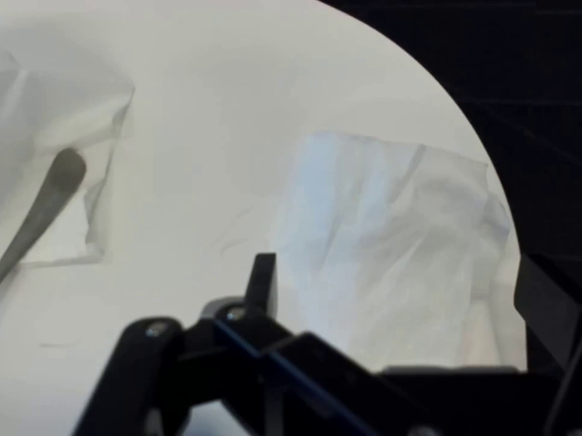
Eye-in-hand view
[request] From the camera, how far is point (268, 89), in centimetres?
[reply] 21.5 centimetres.
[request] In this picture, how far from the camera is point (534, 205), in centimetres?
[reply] 86.1 centimetres.
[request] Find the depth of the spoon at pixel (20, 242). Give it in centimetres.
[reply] 23.0 centimetres.
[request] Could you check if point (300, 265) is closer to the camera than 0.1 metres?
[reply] No.
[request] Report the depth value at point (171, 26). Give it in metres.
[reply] 0.227 metres.
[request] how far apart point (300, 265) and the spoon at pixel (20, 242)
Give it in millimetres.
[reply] 143 millimetres.
